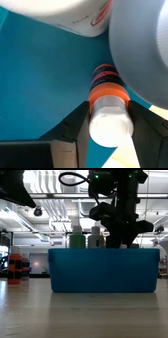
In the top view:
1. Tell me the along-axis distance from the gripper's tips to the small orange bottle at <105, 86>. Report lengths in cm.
Around 0.8 centimeters to go.
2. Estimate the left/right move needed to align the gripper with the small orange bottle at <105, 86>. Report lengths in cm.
Best guess: 0.5 centimeters to the left.
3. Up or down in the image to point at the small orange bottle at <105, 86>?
Up, in its own frame.
